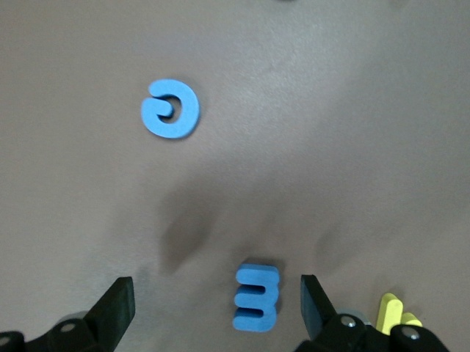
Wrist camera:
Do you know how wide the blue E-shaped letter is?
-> 2.4 cm
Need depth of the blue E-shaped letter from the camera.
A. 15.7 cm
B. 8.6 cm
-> A
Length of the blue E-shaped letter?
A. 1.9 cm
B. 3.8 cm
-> B
